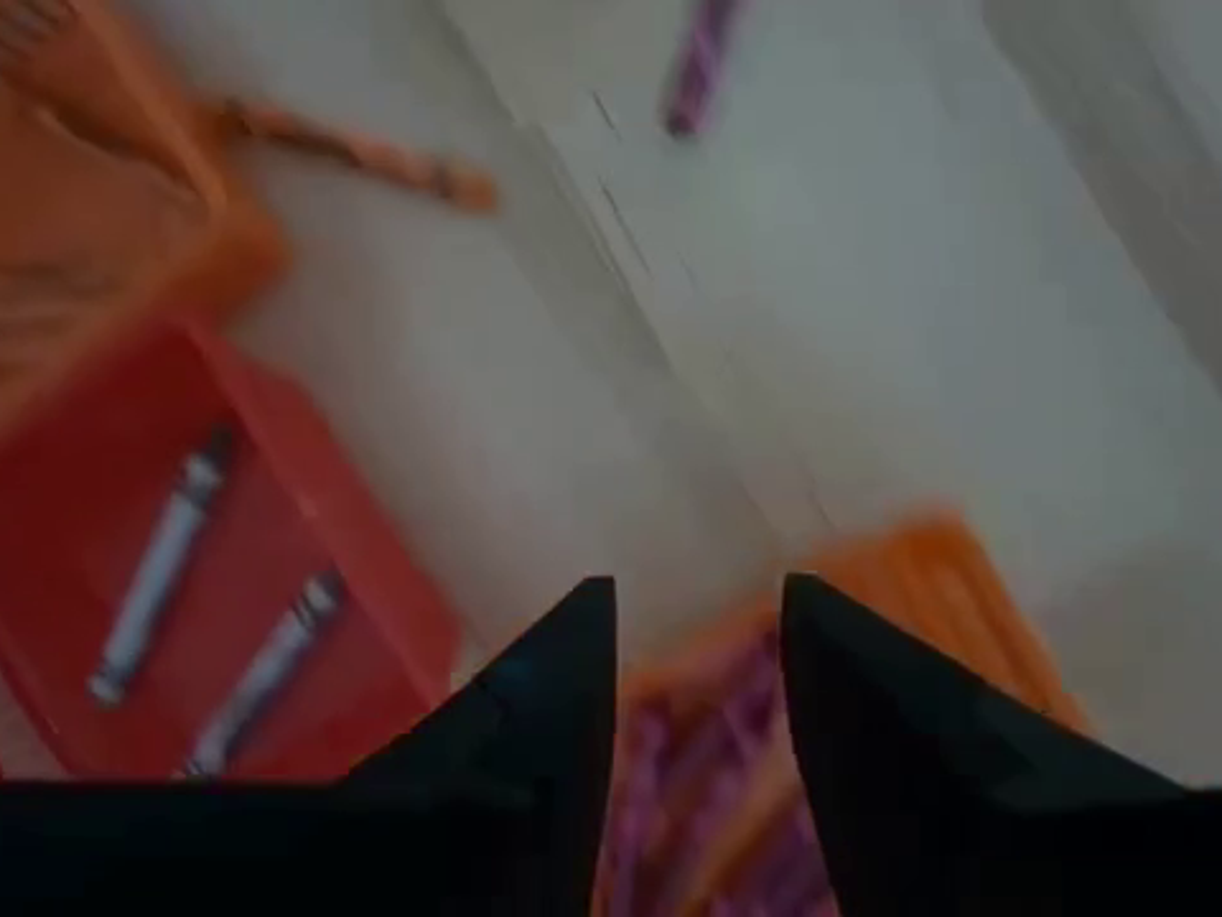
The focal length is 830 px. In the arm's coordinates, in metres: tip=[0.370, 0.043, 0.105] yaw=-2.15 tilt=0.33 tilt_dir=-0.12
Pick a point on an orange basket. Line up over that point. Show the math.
Orange basket: at (29, 212)
Where the gripper would land: (728, 504)
Gap right in the picture ≈ -0.200 m
Gap up in the picture ≈ 0.081 m
Picture right, in the arm's axes = (cos(yaw), sin(yaw)) = (cos(-2.15), sin(-2.15)) = (-0.547, -0.837)
Picture up, in the arm's axes = (-sin(yaw), cos(yaw)) = (0.837, -0.547)
Move = gap right × picture right + gap up × picture up = -0.200 × (-0.547, -0.837) + 0.081 × (0.837, -0.547) = (0.177, 0.123) m
Target = tip + move = (0.370, 0.043) + (0.177, 0.123) = (0.547, 0.166) m
Length of the move = √(0.177² + 0.123²) = 0.216 m
Lined up before moving (within 0.02 m)? 0.216 ≥ 0.02, so no
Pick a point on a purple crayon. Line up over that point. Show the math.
Purple crayon: at (711, 39)
Where the gripper would land: (728, 504)
Gap right in the picture ≈ -0.006 m
Gap up in the picture ≈ 0.118 m
Picture right, in the arm's axes = (cos(yaw), sin(yaw)) = (cos(-2.15), sin(-2.15)) = (-0.547, -0.837)
Picture up, in the arm's axes = (-sin(yaw), cos(yaw)) = (0.837, -0.547)
Move = gap right × picture right + gap up × picture up = -0.006 × (-0.547, -0.837) + 0.118 × (0.837, -0.547) = (0.102, -0.060) m
Target = tip + move = (0.370, 0.043) + (0.102, -0.060) = (0.472, -0.017) m
Length of the move = √(0.102² + (-0.060)²) = 0.118 m
Lined up before moving (within 0.02 m)? 0.118 ≥ 0.02, so no
